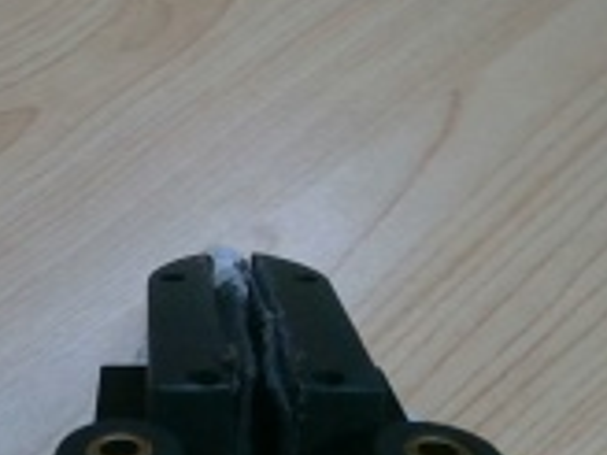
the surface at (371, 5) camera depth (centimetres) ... 22
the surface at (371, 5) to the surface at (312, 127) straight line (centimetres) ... 5
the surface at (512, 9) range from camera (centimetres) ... 23
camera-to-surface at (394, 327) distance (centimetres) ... 17
